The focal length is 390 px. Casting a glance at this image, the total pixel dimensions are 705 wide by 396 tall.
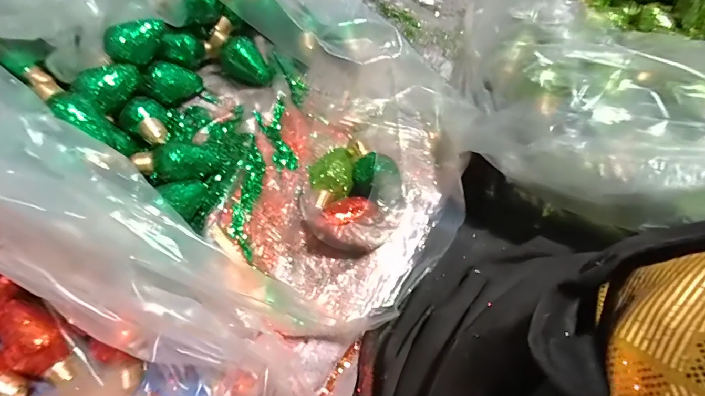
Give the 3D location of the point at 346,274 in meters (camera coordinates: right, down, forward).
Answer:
(-0.006, 0.086, 0.438)

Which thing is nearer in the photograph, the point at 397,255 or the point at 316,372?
the point at 316,372

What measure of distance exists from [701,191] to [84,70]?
23.97 inches

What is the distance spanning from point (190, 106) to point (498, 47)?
39.5 centimetres

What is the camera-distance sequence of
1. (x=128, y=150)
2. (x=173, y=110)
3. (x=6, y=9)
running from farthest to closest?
1. (x=173, y=110)
2. (x=128, y=150)
3. (x=6, y=9)

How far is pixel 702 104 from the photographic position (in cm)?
34.3

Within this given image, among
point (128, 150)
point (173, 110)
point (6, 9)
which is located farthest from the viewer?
point (173, 110)

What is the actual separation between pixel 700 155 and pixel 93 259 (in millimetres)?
494

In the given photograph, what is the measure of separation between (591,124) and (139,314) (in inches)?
16.78

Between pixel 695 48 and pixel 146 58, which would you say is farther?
pixel 146 58

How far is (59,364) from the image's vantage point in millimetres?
375

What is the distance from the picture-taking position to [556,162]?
14.37 inches

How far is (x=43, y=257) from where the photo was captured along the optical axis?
32.1 centimetres

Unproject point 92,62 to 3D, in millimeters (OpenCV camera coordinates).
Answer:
(-310, -162, 467)

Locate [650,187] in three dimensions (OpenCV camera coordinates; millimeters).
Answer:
(242, -9, 319)

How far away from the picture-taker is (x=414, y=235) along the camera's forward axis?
0.456 m

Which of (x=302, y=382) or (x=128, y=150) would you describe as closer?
(x=302, y=382)

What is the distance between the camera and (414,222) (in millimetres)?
461

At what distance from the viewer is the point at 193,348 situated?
1.106ft

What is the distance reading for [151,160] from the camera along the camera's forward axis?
1.457 feet

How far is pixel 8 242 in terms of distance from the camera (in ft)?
1.022

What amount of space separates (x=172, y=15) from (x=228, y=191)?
239mm

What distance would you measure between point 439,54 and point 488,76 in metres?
0.141
